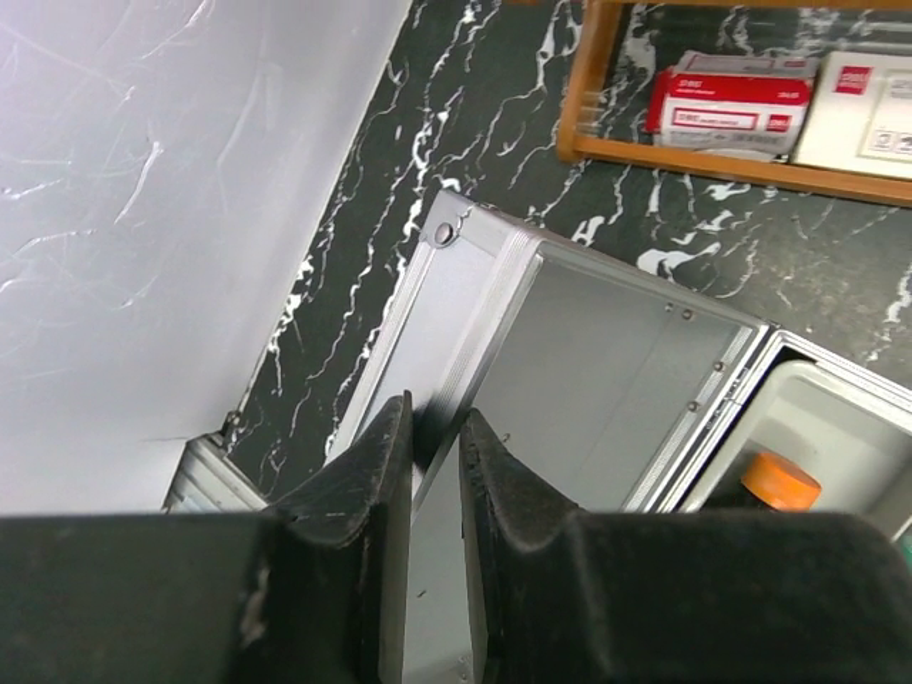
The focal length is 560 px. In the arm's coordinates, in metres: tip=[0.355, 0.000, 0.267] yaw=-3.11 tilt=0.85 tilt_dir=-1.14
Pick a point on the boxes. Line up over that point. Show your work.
Boxes: pixel (726, 104)
Spot straight below the gripper: (438, 416)
Offset right in the picture ≈ 0.071 m
Offset up in the picture ≈ 0.132 m
Picture right, in the arm's axes = (cos(yaw), sin(yaw)) = (cos(-3.11), sin(-3.11)) = (-1.000, -0.032)
Picture up, in the arm's axes = (-sin(yaw), cos(yaw)) = (0.032, -1.000)
Move = offset right · picture right + offset up · picture up = 0.071 · (-1.000, -0.032) + 0.132 · (0.032, -1.000) = (-0.067, -0.134) m
New position = tip + move = (0.355, 0.000) + (-0.067, -0.134) = (0.288, -0.134) m
Length of the move = √((-0.067)² + (-0.134)²) = 0.150 m
Already lined up (within 0.02 m)? 0.150 ≥ 0.02, so no
